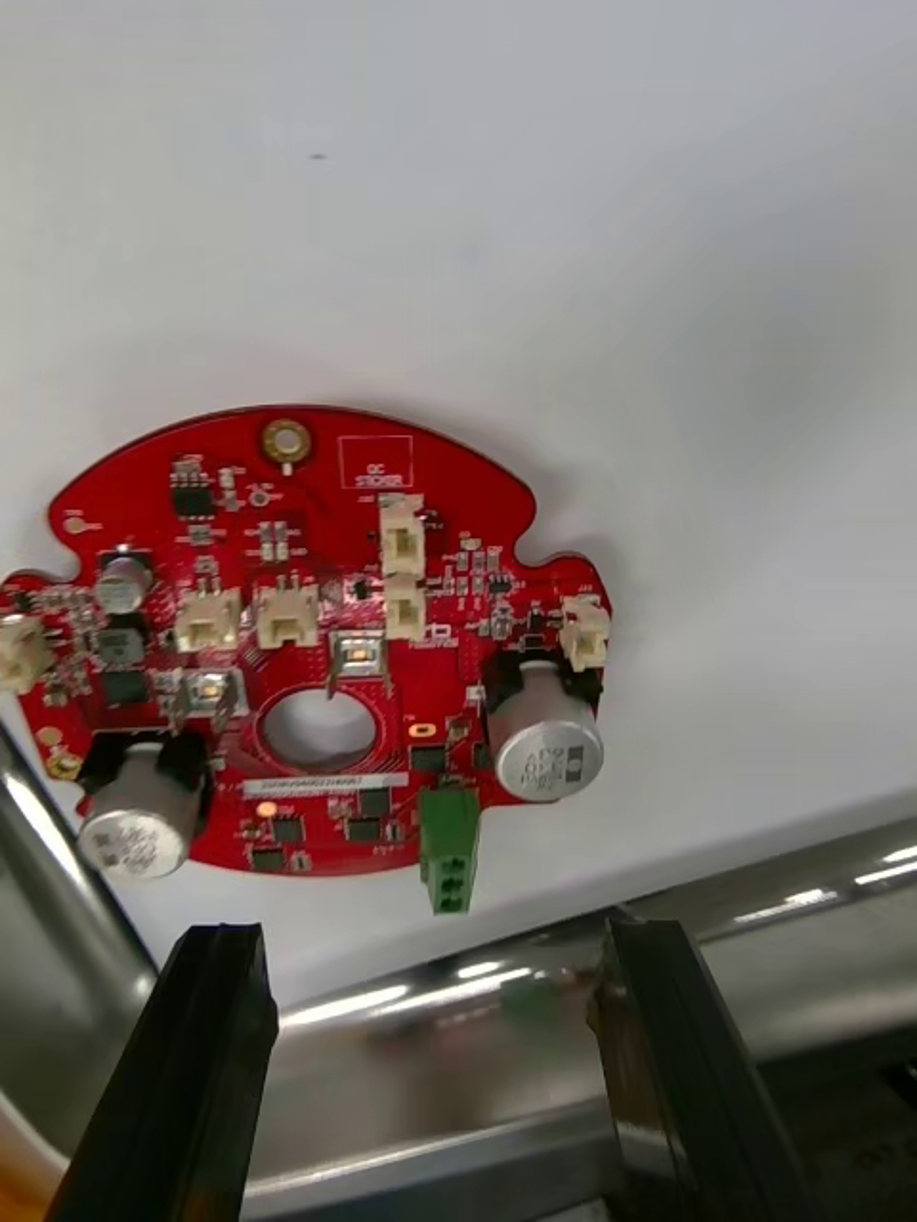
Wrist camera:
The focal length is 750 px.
Measure longest side of the green terminal block at 447,825. Report lengths in cm. A rough figure will do.
=> Around 2 cm
At what distance from the camera does the green terminal block at 447,825 appear? Report lengths in cm. A rough figure will do.
=> Around 13 cm
Longest visible extent of the white connector at 583,638? Report lengths in cm. A rough figure will do.
=> Around 1 cm
